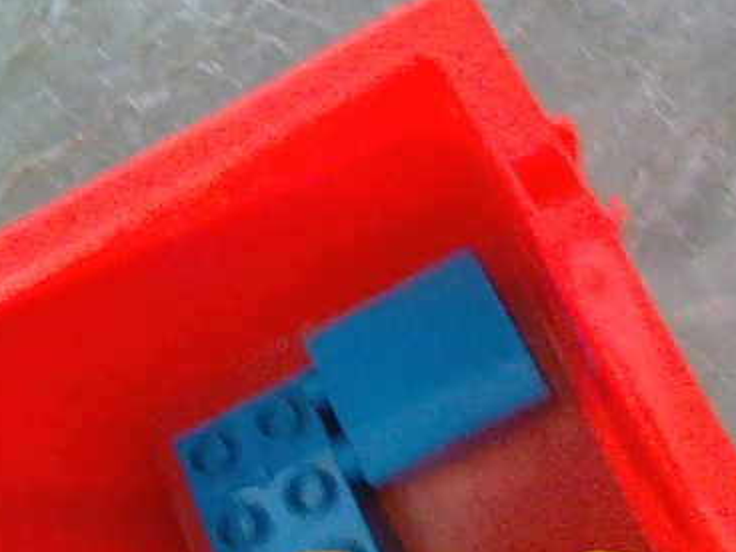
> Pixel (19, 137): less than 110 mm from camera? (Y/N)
N
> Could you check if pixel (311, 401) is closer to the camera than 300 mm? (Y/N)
Y
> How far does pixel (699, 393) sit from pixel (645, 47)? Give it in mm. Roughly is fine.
approx. 121 mm
